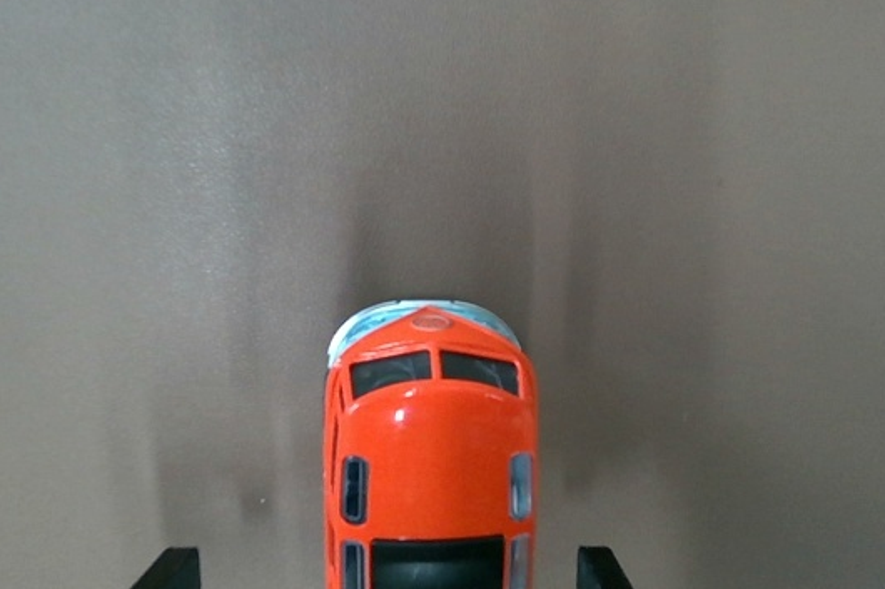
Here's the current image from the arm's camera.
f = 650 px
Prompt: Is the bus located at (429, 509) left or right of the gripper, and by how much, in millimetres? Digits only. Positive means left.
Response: -10

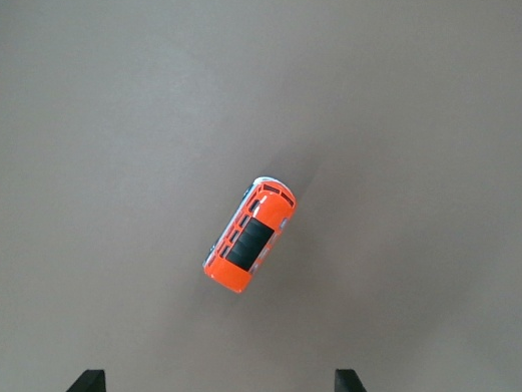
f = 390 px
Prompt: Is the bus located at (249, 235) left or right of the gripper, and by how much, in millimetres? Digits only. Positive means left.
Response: -14

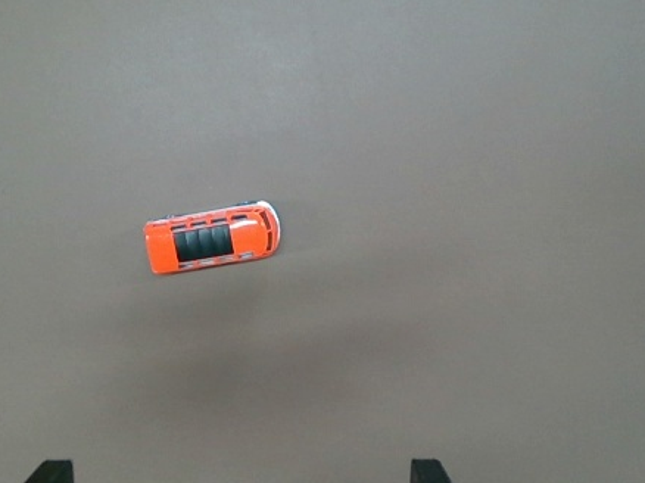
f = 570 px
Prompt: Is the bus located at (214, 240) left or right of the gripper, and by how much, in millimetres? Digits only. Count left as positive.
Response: 48

